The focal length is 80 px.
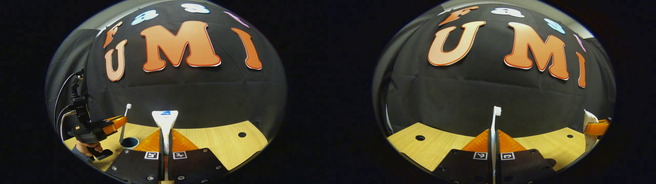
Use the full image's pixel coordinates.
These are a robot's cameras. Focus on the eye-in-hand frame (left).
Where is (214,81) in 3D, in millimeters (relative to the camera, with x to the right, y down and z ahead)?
(197, -60, 287)

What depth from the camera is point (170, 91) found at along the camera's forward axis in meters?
0.368

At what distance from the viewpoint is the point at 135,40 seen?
35.3 centimetres

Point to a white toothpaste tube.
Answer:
(164, 121)

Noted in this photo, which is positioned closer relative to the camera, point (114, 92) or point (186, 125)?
point (186, 125)

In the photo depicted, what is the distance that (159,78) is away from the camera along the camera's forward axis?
14.46 inches

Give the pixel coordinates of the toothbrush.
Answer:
[122, 133]

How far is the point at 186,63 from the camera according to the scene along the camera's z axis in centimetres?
30.6

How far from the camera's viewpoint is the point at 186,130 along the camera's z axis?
0.388 metres

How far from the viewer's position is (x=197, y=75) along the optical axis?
30.6 centimetres

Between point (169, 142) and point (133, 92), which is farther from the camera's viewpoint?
point (133, 92)

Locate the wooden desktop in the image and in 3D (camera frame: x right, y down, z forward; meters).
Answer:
[220, 143], at (0.234, 0.235, 0.228)

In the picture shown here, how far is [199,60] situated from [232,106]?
0.280 m

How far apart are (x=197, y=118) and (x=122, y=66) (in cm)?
53.3

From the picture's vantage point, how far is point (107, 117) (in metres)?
0.600

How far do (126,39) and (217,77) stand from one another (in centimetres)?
58.2

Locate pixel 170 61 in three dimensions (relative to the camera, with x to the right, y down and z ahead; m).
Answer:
(0.024, -0.158, 0.324)

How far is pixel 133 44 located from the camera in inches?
14.40

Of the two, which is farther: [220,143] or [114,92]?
[114,92]

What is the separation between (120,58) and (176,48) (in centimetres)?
36.1

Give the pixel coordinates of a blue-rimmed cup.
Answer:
[129,142]
